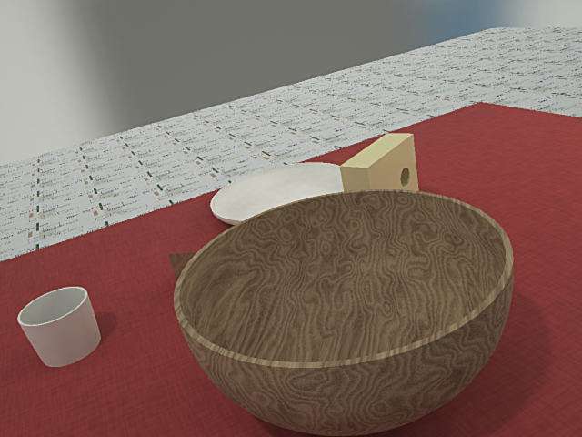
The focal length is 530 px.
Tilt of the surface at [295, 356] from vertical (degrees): 56
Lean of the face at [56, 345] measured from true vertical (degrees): 5
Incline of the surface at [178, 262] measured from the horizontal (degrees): 90
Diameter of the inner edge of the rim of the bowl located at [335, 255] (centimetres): 15.9
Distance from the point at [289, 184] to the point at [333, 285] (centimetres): 26.1
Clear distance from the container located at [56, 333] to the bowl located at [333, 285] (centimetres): 10.8
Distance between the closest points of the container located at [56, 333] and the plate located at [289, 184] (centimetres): 15.7
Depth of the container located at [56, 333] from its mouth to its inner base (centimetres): 3.0
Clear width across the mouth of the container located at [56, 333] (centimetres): 4.4
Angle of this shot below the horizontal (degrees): 24
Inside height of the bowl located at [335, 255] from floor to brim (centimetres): 7.5
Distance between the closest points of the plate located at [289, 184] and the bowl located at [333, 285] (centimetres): 13.0
